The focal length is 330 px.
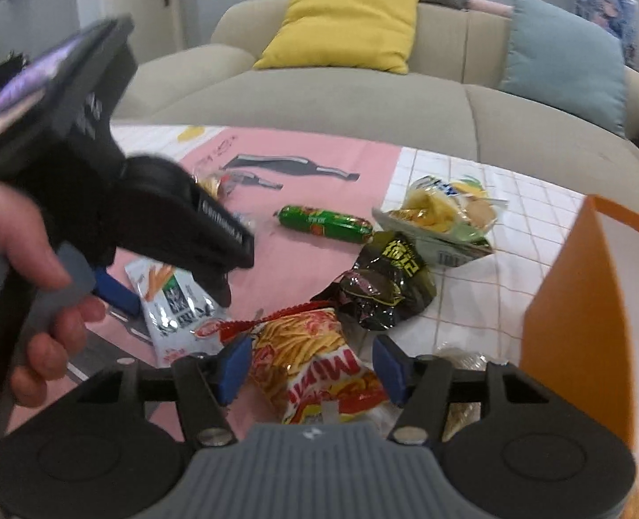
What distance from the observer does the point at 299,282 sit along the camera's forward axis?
0.259 m

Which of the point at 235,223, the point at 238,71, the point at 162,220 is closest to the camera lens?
the point at 162,220

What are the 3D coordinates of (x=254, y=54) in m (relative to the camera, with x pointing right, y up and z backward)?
(-0.242, 0.769, -1.066)

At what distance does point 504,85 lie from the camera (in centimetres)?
78.3

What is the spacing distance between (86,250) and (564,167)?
24.75 inches

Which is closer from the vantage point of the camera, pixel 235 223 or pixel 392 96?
pixel 235 223

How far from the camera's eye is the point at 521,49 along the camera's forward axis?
0.712 metres

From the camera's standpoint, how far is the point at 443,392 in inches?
2.88

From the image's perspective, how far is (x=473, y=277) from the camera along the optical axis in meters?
0.261

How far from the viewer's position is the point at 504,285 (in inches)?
9.95

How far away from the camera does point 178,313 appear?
0.735 feet

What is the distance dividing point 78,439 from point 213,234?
0.112 metres

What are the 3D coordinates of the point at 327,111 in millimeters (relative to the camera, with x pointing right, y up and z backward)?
(16, 266, -558)

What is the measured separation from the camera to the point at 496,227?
0.312 meters

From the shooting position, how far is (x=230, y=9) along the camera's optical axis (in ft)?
3.425

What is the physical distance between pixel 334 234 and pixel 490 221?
134 millimetres

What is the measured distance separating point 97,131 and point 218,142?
1.311 feet

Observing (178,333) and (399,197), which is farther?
(399,197)

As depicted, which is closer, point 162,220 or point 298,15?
point 162,220

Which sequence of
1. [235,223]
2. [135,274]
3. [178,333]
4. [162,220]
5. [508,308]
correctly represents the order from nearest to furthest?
[162,220] < [235,223] < [178,333] < [508,308] < [135,274]

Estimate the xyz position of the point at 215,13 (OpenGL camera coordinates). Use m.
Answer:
(-0.489, 1.173, -1.212)

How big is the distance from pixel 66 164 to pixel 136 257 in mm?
212

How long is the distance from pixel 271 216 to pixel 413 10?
3.143 feet
